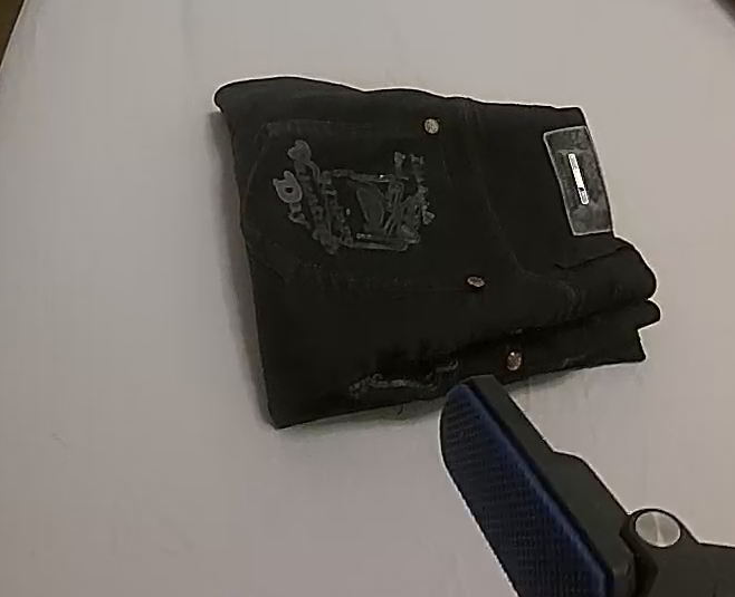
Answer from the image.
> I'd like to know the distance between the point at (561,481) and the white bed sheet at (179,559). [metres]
Around 0.224 metres.
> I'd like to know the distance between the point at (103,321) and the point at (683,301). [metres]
Around 0.365 metres.
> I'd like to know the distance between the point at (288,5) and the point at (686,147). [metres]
Around 0.374 metres.
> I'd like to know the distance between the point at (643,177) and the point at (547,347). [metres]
Around 0.206 metres.
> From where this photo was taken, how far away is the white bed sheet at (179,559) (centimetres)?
About 27.6 centimetres.
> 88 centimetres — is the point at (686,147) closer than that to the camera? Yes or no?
Yes
